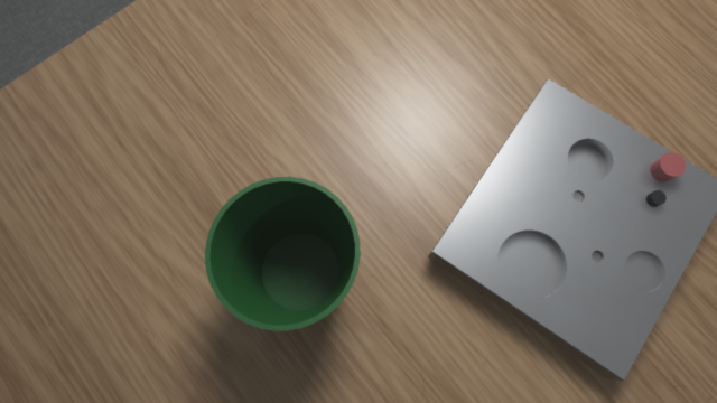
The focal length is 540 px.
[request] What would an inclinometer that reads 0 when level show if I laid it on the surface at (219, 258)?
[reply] 82°
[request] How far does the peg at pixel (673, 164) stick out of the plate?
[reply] 1.4 cm
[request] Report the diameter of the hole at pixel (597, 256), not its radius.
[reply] 0.8 cm
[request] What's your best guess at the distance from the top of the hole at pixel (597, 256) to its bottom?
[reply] 0.5 cm
